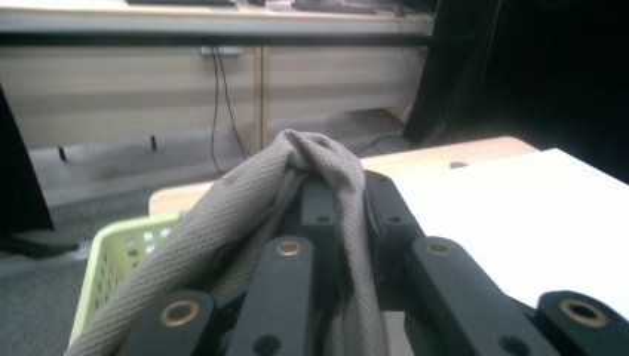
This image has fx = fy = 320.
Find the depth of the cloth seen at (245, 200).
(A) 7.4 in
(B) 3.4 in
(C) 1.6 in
B
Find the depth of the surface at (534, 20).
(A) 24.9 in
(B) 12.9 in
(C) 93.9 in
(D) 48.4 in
D
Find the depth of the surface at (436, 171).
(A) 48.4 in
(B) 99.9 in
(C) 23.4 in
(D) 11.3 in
C
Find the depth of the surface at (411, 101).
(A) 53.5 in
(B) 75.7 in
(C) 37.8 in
B
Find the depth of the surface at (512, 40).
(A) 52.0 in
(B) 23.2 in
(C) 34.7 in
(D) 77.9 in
A
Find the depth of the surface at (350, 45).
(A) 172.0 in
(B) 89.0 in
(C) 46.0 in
C
